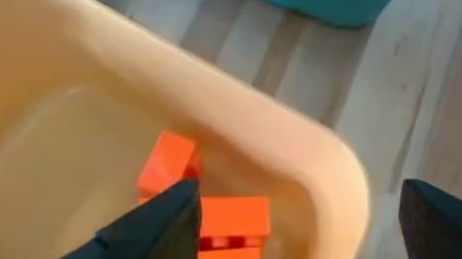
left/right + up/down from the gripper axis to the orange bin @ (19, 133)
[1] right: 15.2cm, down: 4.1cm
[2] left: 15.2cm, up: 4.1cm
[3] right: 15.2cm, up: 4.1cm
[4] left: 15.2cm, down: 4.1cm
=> [4] left: 15.2cm, down: 4.1cm
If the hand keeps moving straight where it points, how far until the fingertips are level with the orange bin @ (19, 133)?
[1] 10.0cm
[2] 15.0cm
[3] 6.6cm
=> [2] 15.0cm
